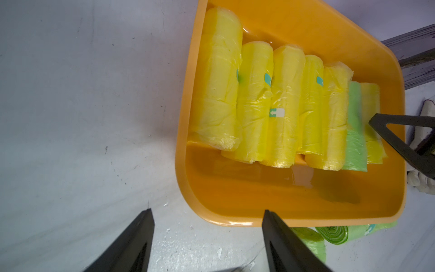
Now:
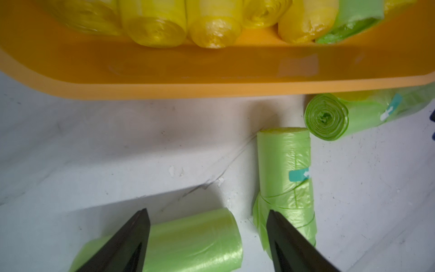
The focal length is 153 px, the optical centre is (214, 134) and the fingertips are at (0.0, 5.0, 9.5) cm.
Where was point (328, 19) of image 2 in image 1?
[338, 167]
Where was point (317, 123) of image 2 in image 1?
[326, 229]
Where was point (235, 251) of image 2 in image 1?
out of view
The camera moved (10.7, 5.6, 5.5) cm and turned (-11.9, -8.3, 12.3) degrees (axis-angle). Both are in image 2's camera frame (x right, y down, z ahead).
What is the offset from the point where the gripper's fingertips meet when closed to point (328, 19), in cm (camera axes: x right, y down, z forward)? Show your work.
Match in image 1: (338, 167)
Lens distortion: small, but non-square pixels can throw off triangulation
Depth ≈ 13.5 cm
Right of the camera ≈ 10.2 cm
Down from the camera ≈ -9.6 cm
From the fingertips = (right, down, depth) - fingertips = (10.2, -9.6, 13.5) - (0.0, 5.0, 9.5) = (10.2, -14.6, 4.0) cm
Between the fingers? no
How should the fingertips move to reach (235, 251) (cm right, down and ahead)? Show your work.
Match in image 1: out of view, so can't triangulate
Depth ≈ 12.9 cm
Right of the camera ≈ 1.7 cm
Down from the camera ≈ 9.3 cm
From the fingertips = (right, down, depth) - fingertips = (1.7, 9.3, 12.9) - (0.0, 5.0, 9.5) = (1.7, 4.3, 3.4) cm
Between the fingers? no
